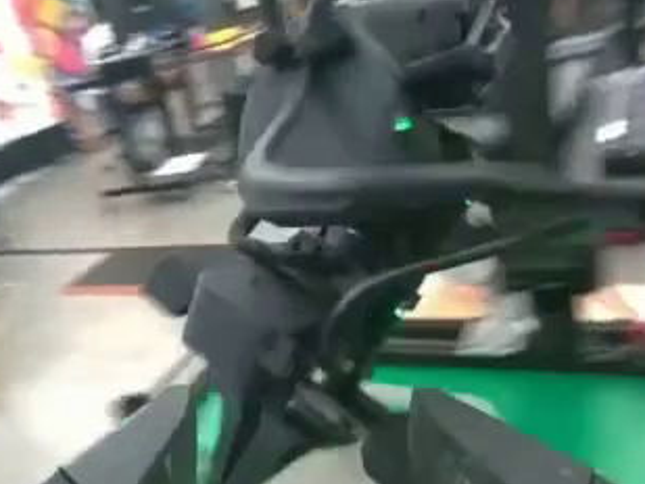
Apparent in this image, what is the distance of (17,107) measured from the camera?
5578 mm

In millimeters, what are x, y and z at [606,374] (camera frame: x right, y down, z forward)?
(262, 125, 654)

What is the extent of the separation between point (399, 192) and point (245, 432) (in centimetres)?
14.5

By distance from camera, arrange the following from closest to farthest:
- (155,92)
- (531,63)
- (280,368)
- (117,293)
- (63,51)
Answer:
(280,368), (531,63), (117,293), (155,92), (63,51)

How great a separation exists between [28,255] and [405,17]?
13.639ft

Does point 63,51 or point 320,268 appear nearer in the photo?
point 320,268

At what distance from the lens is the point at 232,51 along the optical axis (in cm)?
474.0

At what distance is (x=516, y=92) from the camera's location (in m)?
0.569

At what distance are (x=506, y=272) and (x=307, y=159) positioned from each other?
449mm

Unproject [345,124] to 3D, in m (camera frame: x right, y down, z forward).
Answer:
(0.007, -0.042, 0.253)

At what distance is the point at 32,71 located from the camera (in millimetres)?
5643

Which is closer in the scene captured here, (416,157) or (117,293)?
(416,157)

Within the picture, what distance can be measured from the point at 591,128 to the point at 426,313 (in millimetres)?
423

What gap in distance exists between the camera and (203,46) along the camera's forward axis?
463.5cm

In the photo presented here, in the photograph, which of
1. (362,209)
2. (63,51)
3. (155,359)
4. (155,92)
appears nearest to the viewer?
(362,209)

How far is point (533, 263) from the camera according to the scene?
25.21 inches

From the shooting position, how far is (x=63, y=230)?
169.71 inches

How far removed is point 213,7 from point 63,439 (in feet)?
13.019

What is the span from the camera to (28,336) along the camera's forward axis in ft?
9.834

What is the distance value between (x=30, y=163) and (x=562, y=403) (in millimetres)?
5812

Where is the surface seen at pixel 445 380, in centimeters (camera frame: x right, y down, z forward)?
(12.3, 14.1, 69.3)

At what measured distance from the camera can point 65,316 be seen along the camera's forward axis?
122.56 inches

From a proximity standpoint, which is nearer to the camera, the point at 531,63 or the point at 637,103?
the point at 531,63
